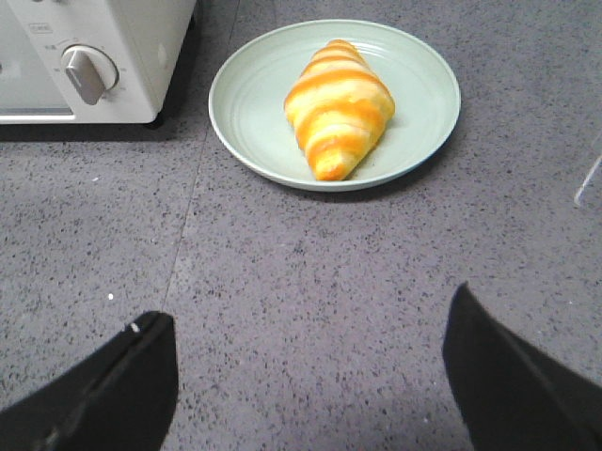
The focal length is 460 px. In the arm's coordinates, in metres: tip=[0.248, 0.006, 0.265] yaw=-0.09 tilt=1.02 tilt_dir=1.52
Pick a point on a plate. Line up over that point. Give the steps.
Plate: pixel (251, 85)
Spot straight below the gripper: below the image
Gap right in the image ≈ -0.052 m
Gap up in the image ≈ 0.292 m
Image right, in the arm's axes = (cos(yaw), sin(yaw)) = (cos(-0.09), sin(-0.09)) = (0.996, -0.090)
Image up, in the arm's axes = (-sin(yaw), cos(yaw)) = (0.090, 0.996)
Move = gap right * image right + gap up * image up = -0.052 * (0.996, -0.090) + 0.292 * (0.090, 0.996) = (-0.026, 0.296) m
Goal = tip + move = (0.248, 0.006) + (-0.026, 0.296) = (0.222, 0.302) m
Length of the move = sqrt((-0.026)^2 + 0.296^2) = 0.297 m
Lined up before moving (within 0.02 m)? 0.297 >= 0.02, so no
